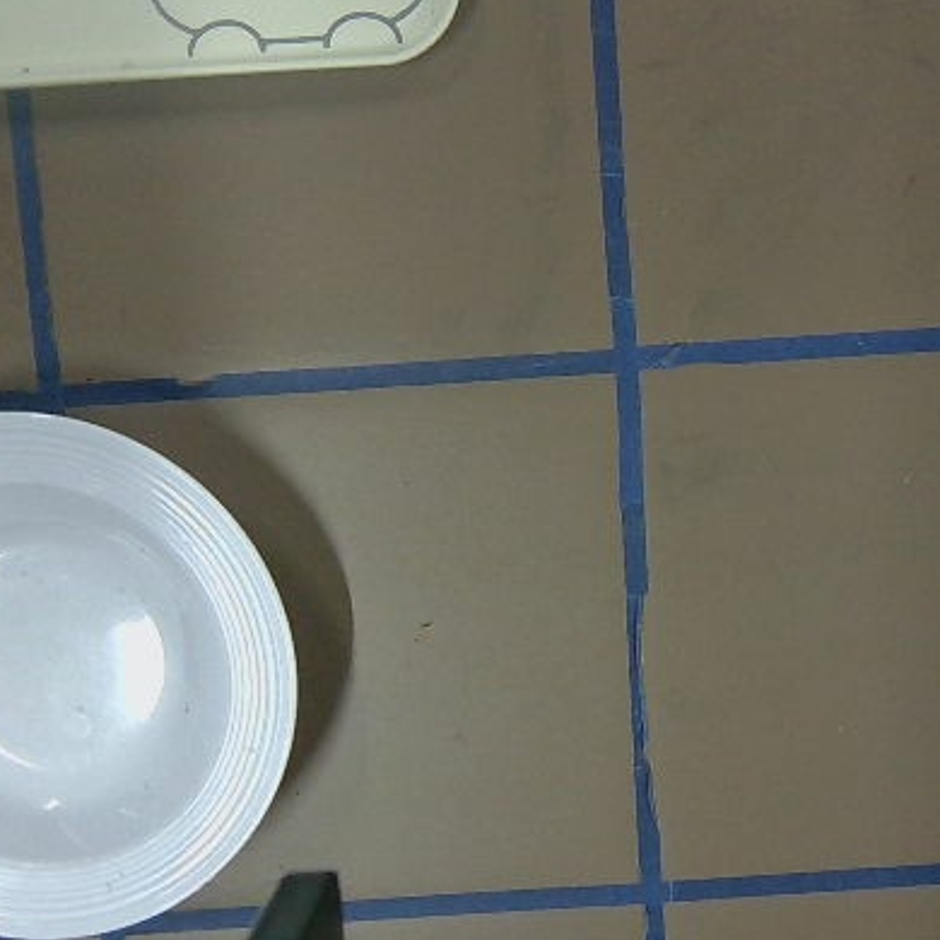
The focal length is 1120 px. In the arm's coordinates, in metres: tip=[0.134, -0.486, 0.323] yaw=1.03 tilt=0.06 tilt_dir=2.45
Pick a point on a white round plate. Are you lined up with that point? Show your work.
White round plate: at (54, 649)
Spot straight below the gripper: (617, 576)
Gap right in the picture ~ -0.247 m
Gap up in the picture ~ -0.025 m
Picture right, in the arm's axes = (cos(yaw), sin(yaw)) = (cos(1.03), sin(1.03)) = (0.515, 0.857)
Picture up, in the arm's axes = (-sin(yaw), cos(yaw)) = (-0.857, 0.515)
Move = gap right * picture right + gap up * picture up = -0.247 * (0.515, 0.857) + (-0.025) * (-0.857, 0.515) = (-0.106, -0.225) m
Goal = tip + move = (0.134, -0.486) + (-0.106, -0.225) = (0.028, -0.711) m
Length of the move = sqrt((-0.106)**2 + (-0.225)**2) = 0.249 m
Lined up (within 0.02 m)? 0.249 >= 0.02, so no
